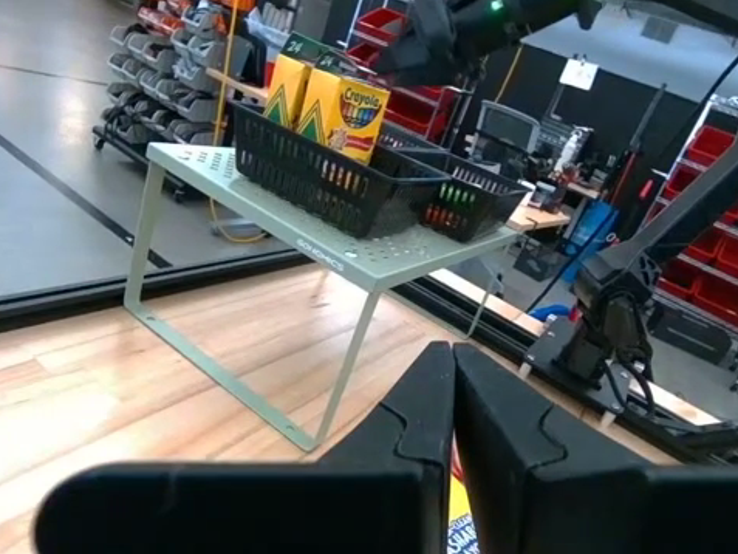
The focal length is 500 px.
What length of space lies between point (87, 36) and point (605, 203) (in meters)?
5.274

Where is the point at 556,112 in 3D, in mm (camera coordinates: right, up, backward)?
(1343, 1180, -3492)

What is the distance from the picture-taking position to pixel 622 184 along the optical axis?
3330 millimetres

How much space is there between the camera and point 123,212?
2495 mm

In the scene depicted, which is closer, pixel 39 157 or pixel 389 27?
pixel 39 157

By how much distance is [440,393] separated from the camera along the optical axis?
0.078 m

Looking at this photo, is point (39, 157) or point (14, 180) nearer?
point (14, 180)

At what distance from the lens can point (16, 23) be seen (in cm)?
481.2

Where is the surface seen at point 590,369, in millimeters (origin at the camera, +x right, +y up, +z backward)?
(262, -109, -571)

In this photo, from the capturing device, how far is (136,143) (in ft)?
9.861

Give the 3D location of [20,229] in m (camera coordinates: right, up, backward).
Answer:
(-1.356, 0.184, -2.055)

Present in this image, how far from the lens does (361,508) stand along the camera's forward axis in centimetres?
3.5

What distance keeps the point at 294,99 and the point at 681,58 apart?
3.764 m

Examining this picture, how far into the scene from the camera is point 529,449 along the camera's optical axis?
0.198ft

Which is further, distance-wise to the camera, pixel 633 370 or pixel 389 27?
pixel 389 27

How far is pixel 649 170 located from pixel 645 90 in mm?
534

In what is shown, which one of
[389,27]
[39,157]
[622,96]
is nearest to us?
[39,157]

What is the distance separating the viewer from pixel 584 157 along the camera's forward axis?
3411mm

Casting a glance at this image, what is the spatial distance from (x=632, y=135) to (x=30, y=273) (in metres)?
3.434

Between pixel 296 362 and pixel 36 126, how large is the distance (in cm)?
343.8

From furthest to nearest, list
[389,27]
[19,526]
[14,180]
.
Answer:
[389,27], [14,180], [19,526]

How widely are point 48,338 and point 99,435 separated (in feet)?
0.373

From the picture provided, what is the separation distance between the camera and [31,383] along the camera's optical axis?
0.355 m
